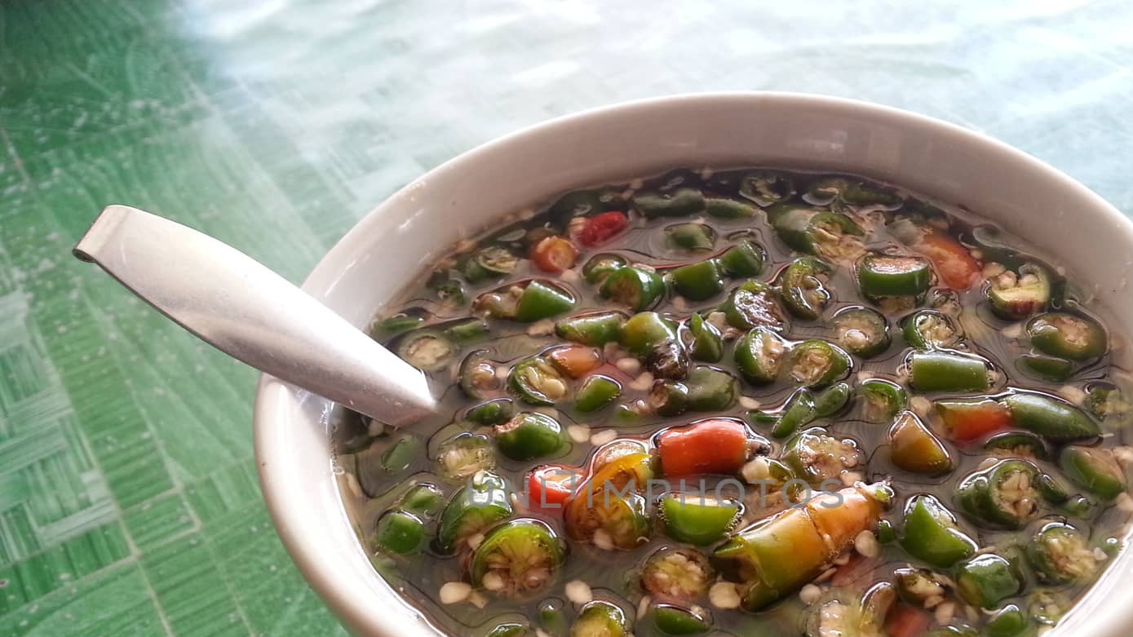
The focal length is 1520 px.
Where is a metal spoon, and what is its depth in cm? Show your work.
Location: (254, 313)
Opposite edges: (91, 225), (434, 410)
Size in pixels = √((434 − 91)² + (410 − 225)²) = 390 px
True size ≈ 5.0 cm
Depth = focal length × true size / size in pixels = 1520 × 5.0 / 390 = 19.5 cm
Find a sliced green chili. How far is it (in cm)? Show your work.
Location: (1050, 417)
Opposite edges: (1002, 401), (1099, 434)
Size in pixels = √((1099 − 1002)² + (434 − 401)²) = 102 px
True size ≈ 1.4 cm
Depth = focal length × true size / size in pixels = 1520 × 1.4 / 102 = 20.9 cm
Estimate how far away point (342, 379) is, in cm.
20.1
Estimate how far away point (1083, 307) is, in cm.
21.8
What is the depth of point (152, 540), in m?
0.26
